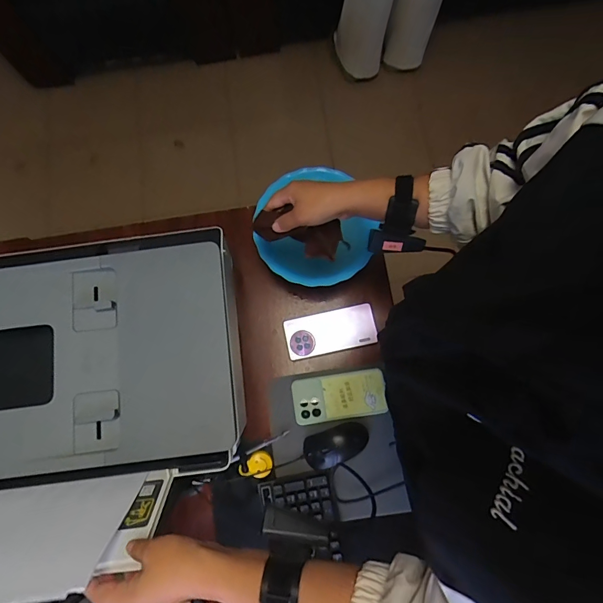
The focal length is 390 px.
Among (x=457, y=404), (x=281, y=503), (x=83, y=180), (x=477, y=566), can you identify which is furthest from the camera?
(x=83, y=180)

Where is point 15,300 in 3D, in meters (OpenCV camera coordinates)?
(-0.403, -0.002, 0.550)

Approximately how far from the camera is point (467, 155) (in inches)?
17.01

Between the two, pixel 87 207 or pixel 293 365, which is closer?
pixel 293 365

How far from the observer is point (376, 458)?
0.663m

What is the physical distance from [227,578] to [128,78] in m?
1.863

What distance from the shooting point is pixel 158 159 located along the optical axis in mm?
1805

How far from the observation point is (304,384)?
0.697m

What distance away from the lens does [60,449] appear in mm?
514

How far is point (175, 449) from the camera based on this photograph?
20.32 inches

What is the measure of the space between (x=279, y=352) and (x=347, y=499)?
0.894 ft

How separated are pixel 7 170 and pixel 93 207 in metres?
0.362

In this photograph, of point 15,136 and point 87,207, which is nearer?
point 15,136

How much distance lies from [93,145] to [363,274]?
1.569 meters

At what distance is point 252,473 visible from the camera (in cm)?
66.8

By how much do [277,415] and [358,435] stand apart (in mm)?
146

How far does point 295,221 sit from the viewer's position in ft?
1.722

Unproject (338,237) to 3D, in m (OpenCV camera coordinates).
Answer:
(0.054, -0.094, 0.574)

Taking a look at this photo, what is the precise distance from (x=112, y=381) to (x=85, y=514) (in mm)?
166

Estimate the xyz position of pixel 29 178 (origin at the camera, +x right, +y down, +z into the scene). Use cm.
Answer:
(-123.4, -55.7, 176.9)

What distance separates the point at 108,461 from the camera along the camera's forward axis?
51.1cm

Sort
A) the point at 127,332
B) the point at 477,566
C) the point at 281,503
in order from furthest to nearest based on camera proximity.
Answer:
the point at 281,503
the point at 127,332
the point at 477,566
